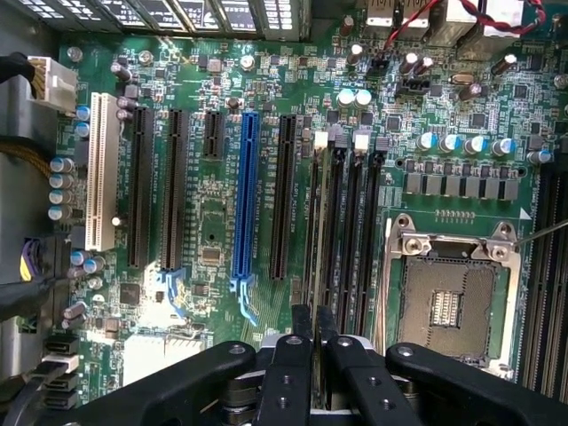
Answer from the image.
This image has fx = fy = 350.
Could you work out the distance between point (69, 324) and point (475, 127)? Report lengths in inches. They're about 9.9 in apart.
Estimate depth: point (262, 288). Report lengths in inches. Maybe 7.9 in.
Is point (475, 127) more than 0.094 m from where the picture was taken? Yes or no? yes
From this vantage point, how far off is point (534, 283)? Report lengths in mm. Point (534, 283) sits about 187 mm away.
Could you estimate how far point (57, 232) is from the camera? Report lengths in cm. About 20.0 cm.
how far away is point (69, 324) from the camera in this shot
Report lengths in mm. Point (69, 324) sits about 195 mm away.
